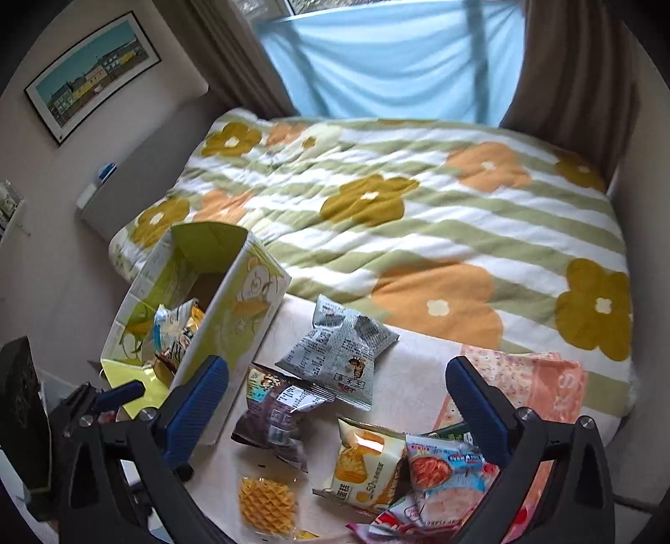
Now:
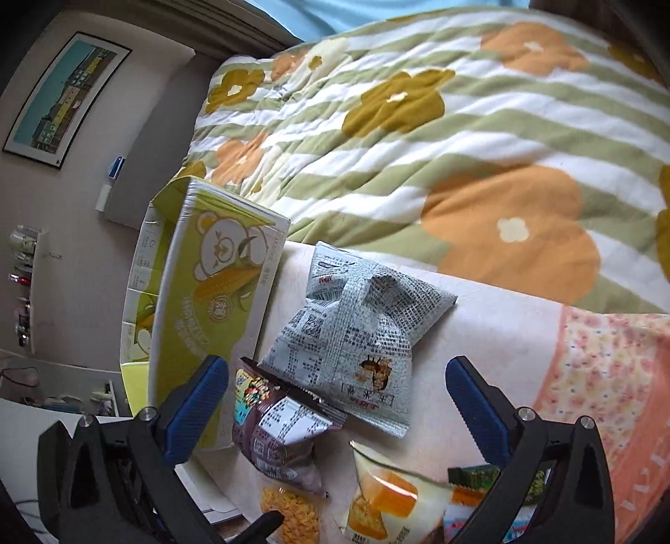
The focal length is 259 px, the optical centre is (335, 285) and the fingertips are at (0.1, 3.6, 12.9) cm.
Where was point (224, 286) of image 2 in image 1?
[248, 310]
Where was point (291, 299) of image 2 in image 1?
[286, 330]
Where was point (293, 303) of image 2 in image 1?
[287, 332]
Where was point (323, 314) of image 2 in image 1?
[331, 331]
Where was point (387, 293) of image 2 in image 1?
[363, 326]
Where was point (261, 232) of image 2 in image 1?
[276, 280]
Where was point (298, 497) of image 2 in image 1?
[277, 481]
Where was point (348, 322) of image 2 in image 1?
[345, 336]
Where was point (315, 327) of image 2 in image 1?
[325, 338]
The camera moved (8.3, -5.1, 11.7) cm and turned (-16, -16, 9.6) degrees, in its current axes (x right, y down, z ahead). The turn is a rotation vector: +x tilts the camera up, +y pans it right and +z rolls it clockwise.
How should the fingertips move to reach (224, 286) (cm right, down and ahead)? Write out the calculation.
Match in image 1: (248, 310)
Lens distortion: small
Corrected for the turn = (248, 310) rotated by (16, 16, -9.6) degrees = (322, 245)
Shift in x = 322 - 224 = 98 px
Pixels from centre = 322 - 335 = -13 px
Depth = (focal length · move right - pixels from centre · move ahead) / shift = (259 · 8.3 - (-13) · 11.7) / 98 = (2149.7 - (-152.1)) / 98 = 2301.8 / 98 = 23.5 cm
Right of the camera ≈ -10.8 cm
Down from the camera ≈ 0.1 cm
Offset = (right, down, depth) - fingertips = (-10.8, 0.1, 23.5) - (0.1, 3.6, 12.9) = (-10.9, -3.5, 10.6) cm
Is that point where the fingertips would close? no
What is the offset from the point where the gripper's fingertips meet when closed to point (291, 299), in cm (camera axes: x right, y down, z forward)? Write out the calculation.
Match in image 1: (286, 330)
Lens distortion: small
Corrected for the turn = (286, 330) rotated by (16, 16, -9.6) degrees = (361, 258)
Shift in x = 361 - 291 = 70 px
Pixels from centre = 361 - 335 = 26 px
Depth = (focal length · move right - pixels from centre · move ahead) / shift = (259 · 8.3 - 26 · 11.7) / 70 = (2149.7 - 304.2) / 70 = 1845.5 / 70 = 26.4 cm
Right of the camera = (x - centre x) · depth / focal length = (291 - 335) · 26.4 / 259 = -4.5 cm
Down from the camera = (y - centre y) · depth / focal length = (299 - 285) · 26.4 / 259 = 1.4 cm
Offset = (right, down, depth) - fingertips = (-4.5, 1.4, 26.4) - (0.1, 3.6, 12.9) = (-4.6, -2.2, 13.5) cm
Is that point where the fingertips would close? no
